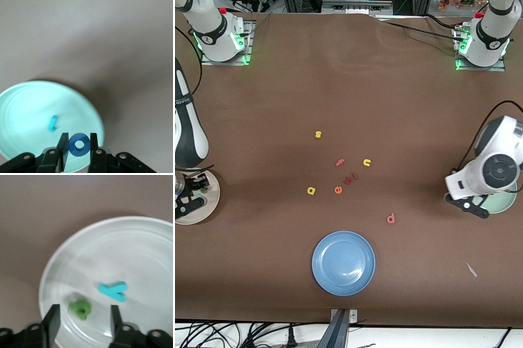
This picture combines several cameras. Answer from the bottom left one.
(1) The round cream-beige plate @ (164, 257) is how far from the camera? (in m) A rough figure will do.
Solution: Roughly 0.18 meters.
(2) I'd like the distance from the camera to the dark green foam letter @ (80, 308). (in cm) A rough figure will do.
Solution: Close to 20 centimeters.
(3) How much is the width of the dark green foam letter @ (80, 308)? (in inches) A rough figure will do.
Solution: Somewhere near 1 inch.
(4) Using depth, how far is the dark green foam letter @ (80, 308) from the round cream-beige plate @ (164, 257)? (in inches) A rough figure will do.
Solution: Close to 5 inches.
